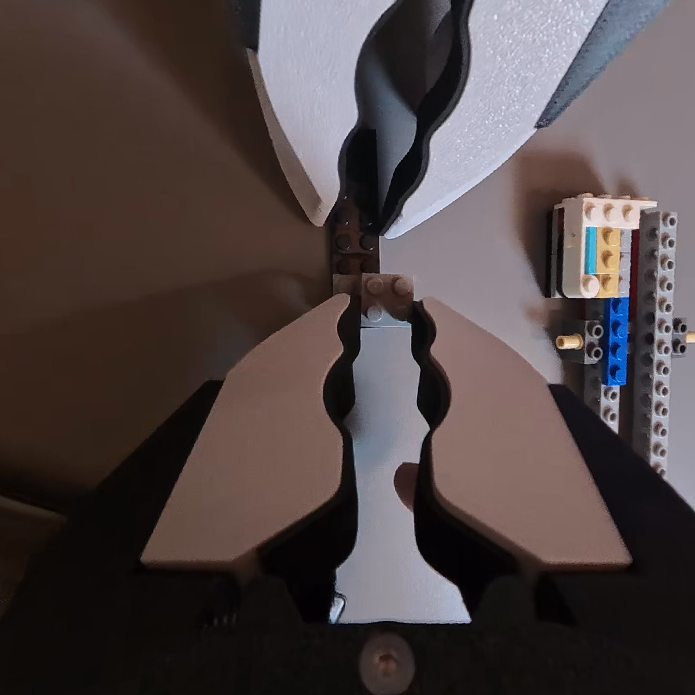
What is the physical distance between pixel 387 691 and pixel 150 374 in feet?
0.38

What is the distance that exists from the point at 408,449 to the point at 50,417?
0.11 metres

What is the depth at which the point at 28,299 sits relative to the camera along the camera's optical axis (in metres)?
0.14

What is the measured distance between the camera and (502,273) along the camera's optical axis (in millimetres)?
167

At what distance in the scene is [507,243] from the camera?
166 mm

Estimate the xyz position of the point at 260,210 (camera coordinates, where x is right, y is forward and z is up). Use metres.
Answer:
(-0.026, 0.148, 0.043)

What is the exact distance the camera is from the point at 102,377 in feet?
0.47

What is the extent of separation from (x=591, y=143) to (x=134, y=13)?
0.16 m

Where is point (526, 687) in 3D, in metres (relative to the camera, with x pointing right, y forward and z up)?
(0.019, 0.047, -0.034)

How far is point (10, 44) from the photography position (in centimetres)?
13.1

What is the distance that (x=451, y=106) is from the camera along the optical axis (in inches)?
4.16

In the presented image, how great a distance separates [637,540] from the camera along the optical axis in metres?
0.06

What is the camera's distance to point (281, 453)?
8.1 cm

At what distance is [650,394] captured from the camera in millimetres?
173

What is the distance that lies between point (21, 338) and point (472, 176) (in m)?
0.13

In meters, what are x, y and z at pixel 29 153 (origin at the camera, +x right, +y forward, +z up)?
(-0.085, 0.134, 0.053)
